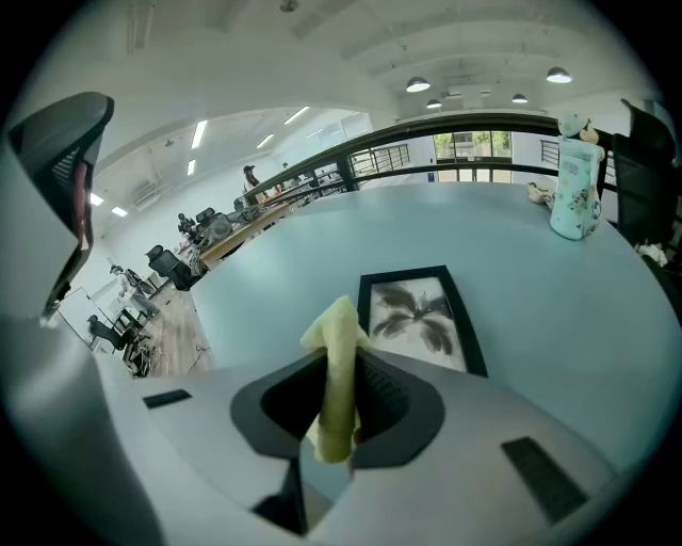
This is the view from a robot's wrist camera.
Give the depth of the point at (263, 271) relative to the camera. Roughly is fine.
338 millimetres
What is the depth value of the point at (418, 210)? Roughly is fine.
357 millimetres
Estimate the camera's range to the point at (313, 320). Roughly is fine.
186 millimetres
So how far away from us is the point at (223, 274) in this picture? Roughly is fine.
416 millimetres
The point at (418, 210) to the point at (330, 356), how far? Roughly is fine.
382 millimetres
